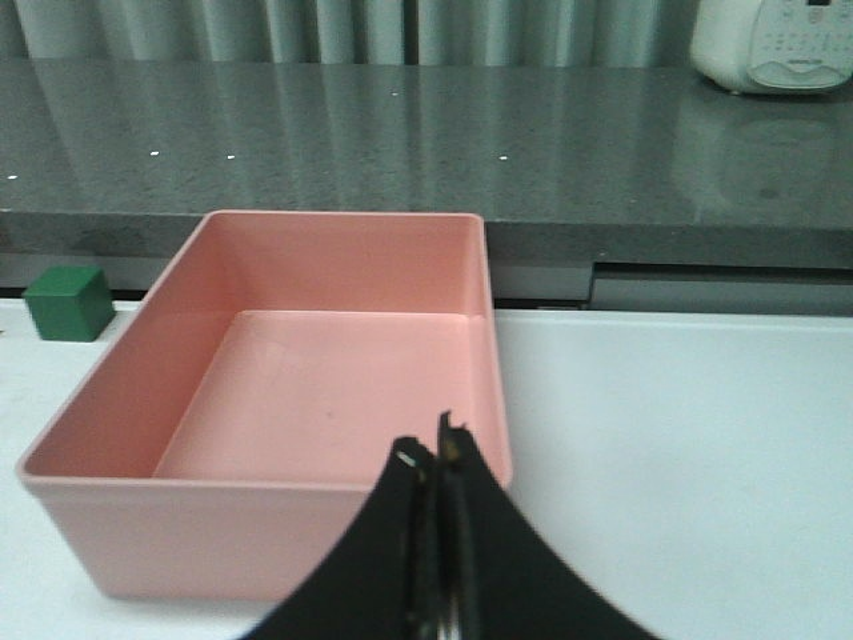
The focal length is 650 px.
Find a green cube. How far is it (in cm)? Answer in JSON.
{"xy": [69, 300], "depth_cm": 56.1}
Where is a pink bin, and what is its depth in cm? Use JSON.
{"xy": [211, 459], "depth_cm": 45.8}
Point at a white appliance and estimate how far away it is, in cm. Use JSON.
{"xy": [753, 46], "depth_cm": 85.6}
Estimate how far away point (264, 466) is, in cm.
45.3
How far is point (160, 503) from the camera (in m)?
0.317
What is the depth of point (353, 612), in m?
0.066
